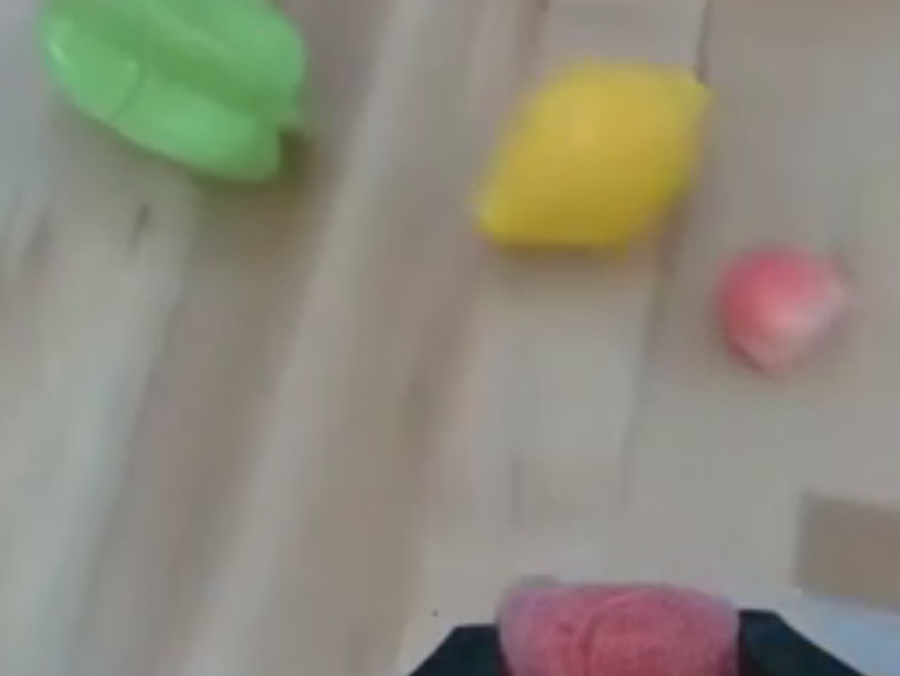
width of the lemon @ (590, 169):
0.05m
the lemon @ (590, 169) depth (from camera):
0.27m
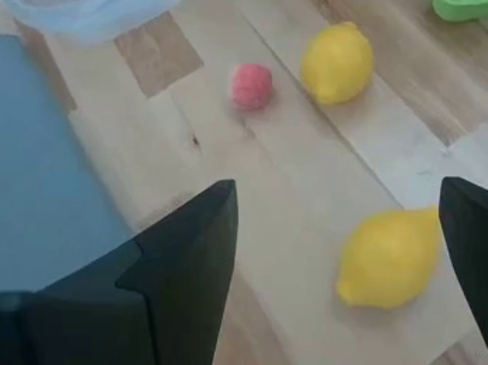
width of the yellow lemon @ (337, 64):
0.05m
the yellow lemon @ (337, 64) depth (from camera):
0.26m
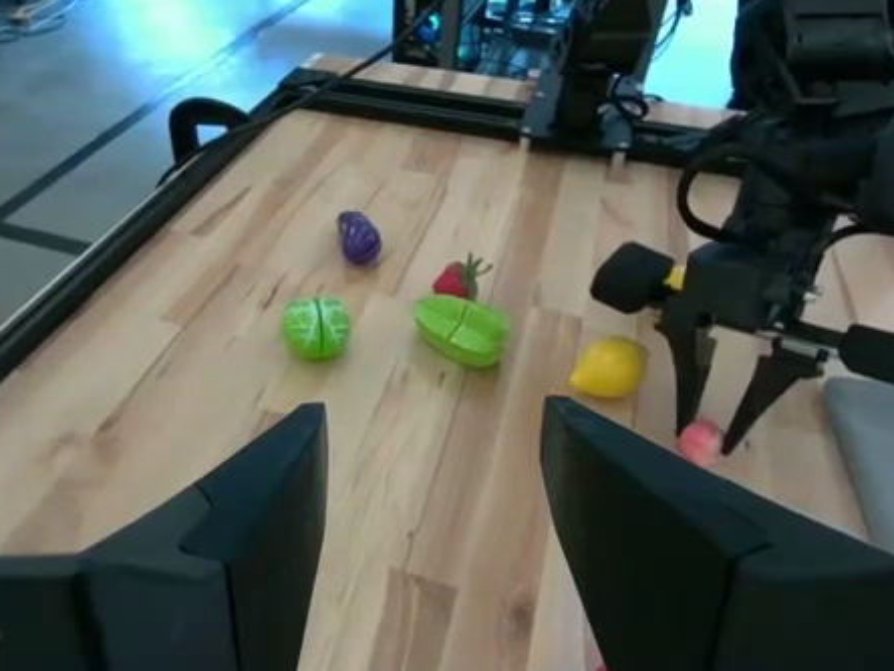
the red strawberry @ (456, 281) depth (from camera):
0.54m
